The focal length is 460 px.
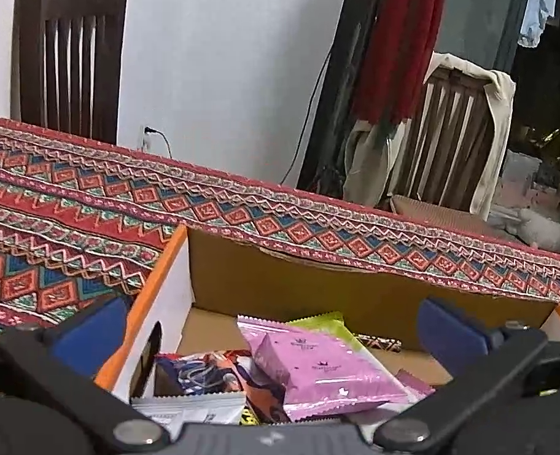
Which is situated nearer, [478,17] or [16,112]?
[16,112]

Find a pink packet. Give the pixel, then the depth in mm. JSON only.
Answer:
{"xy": [320, 369], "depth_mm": 237}

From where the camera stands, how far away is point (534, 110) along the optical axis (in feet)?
10.611

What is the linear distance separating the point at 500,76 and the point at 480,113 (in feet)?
0.519

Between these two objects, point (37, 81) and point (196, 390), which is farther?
point (37, 81)

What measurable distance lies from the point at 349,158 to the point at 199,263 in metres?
1.361

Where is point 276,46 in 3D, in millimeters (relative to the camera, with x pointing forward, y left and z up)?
(1721, 12, 711)

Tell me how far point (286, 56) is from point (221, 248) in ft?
5.138

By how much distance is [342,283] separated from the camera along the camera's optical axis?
0.346 metres

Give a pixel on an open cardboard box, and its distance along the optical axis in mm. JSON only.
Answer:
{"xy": [360, 288], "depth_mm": 347}

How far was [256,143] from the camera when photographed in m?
1.896

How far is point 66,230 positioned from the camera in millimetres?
411

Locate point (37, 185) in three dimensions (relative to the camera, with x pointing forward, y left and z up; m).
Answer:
(0.470, 0.276, 0.043)

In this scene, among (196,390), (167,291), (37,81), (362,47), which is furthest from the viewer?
(362,47)

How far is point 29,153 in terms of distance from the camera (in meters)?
0.533

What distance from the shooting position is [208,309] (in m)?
0.362

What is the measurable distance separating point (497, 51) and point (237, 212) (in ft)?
5.846

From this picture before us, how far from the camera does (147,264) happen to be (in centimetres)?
39.8

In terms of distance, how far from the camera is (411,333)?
1.191ft
